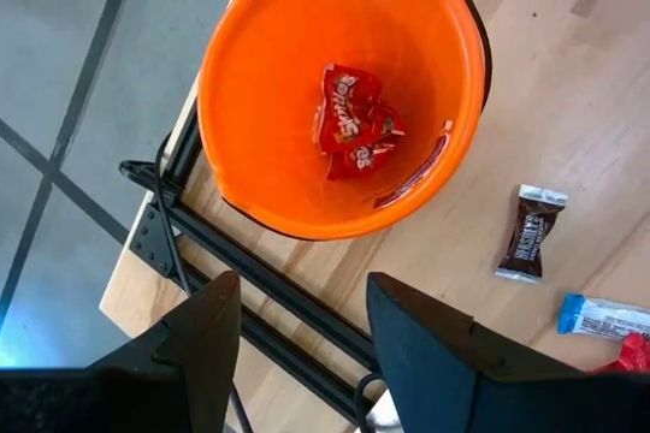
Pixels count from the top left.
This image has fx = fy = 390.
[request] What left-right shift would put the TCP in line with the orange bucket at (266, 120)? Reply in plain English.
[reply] The lateral move that lines the hand up with the orange bucket at (266, 120) is 1.3 centimeters left.
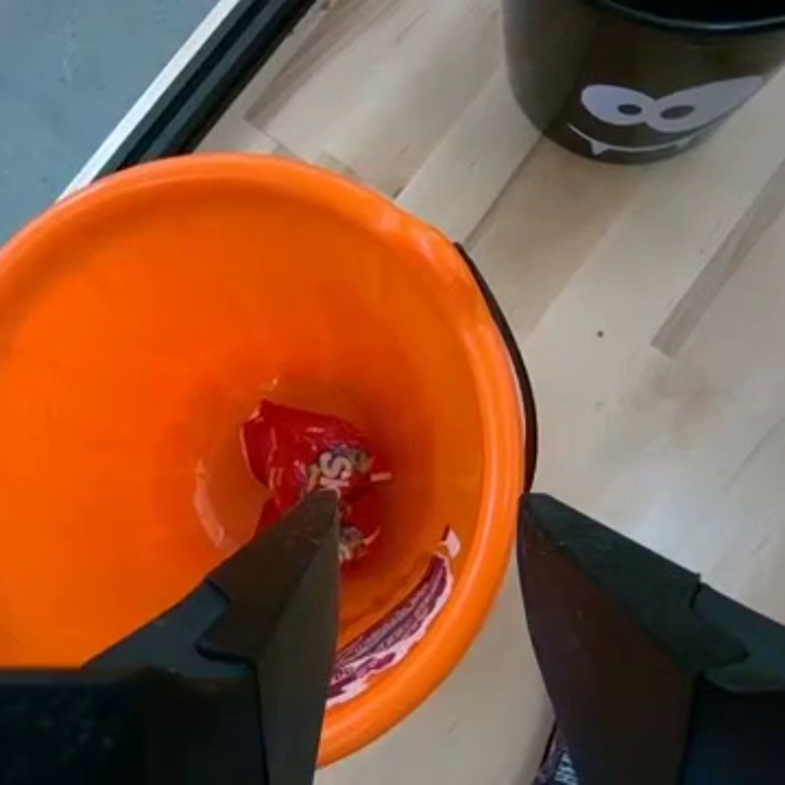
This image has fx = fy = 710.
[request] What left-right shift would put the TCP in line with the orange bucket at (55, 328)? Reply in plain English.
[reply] The lateral move that lines the hand up with the orange bucket at (55, 328) is 10.9 centimeters left.
